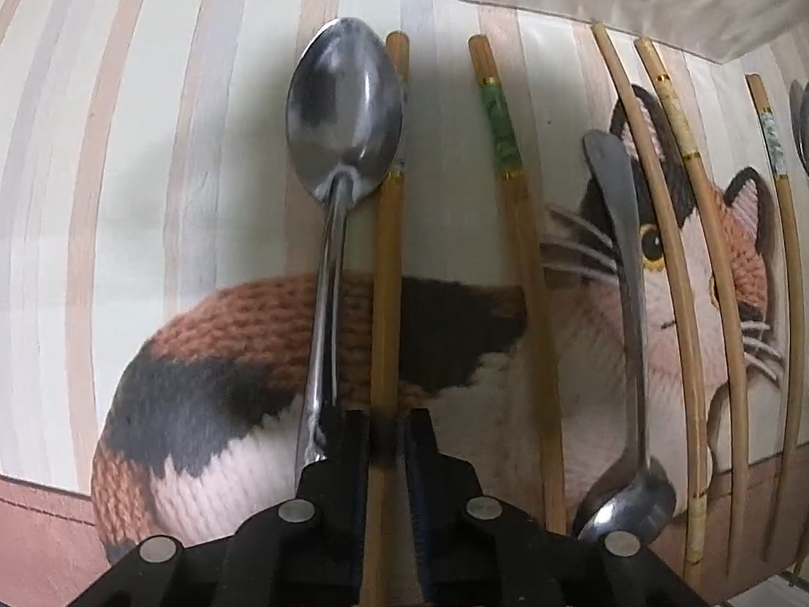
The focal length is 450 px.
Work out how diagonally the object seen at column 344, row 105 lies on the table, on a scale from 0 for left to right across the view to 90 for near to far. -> Around 89°
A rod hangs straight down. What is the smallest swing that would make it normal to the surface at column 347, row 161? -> Around 31°
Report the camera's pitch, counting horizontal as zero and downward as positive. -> Around 84°
